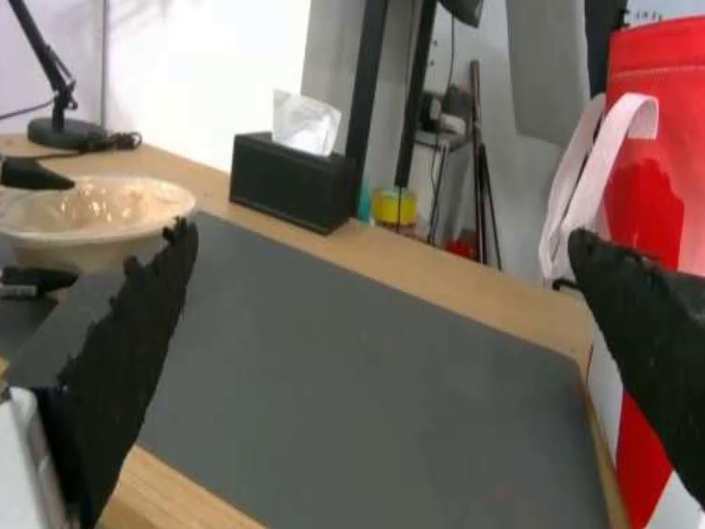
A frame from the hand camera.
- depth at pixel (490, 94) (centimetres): 296
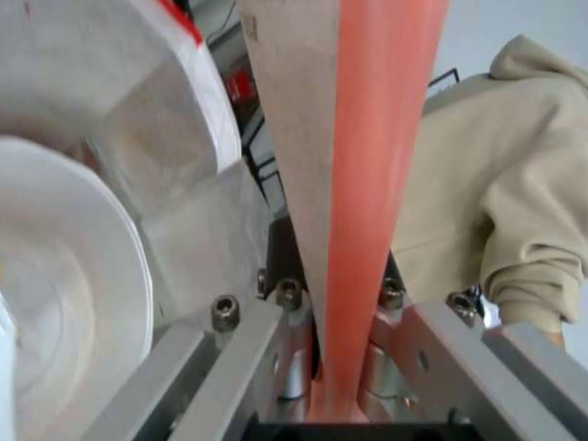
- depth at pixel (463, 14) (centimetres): 235
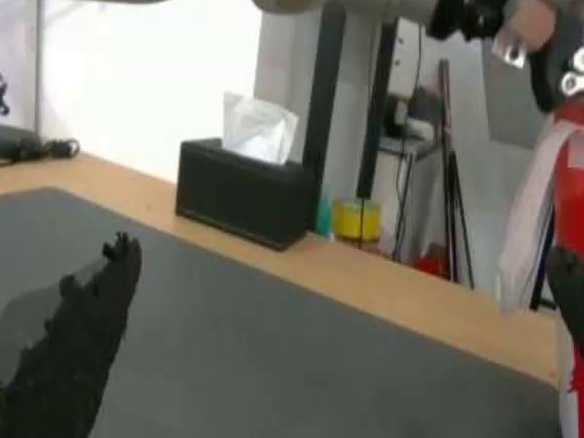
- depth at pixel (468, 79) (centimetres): 296
